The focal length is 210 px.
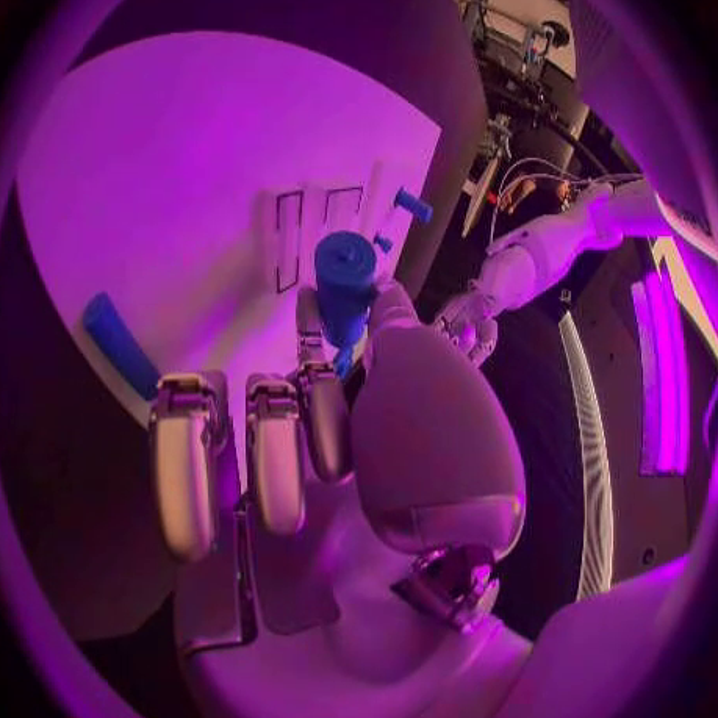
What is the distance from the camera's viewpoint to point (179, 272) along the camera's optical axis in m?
0.08

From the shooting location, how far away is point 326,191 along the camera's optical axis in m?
0.11

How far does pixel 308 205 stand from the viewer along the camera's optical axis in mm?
113

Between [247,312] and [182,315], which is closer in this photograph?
[182,315]

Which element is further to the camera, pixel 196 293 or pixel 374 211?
pixel 374 211

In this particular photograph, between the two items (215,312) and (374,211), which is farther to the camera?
(374,211)

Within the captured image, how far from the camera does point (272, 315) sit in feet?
0.53

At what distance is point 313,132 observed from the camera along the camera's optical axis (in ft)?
0.32

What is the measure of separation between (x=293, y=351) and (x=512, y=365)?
1.71 meters

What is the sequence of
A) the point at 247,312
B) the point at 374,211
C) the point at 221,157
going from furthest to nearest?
the point at 374,211 → the point at 247,312 → the point at 221,157

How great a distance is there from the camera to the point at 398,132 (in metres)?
0.16

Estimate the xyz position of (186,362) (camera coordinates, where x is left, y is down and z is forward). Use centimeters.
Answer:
(10.8, 0.2, 10.6)

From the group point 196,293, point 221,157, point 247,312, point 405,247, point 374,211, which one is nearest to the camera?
point 221,157

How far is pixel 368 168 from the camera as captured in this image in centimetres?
15.6

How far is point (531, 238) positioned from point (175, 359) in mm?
530

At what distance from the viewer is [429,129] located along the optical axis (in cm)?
19.8

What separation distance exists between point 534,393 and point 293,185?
73.41 inches

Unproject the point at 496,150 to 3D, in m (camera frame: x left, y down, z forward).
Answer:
(-0.967, -1.145, 1.001)

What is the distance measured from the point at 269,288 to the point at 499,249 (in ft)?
1.34

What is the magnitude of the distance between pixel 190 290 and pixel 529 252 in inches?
19.37

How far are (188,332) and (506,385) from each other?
1.62 meters

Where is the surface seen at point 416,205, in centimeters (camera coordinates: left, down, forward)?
(-6.4, -13.4, 20.3)

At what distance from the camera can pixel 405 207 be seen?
0.694ft
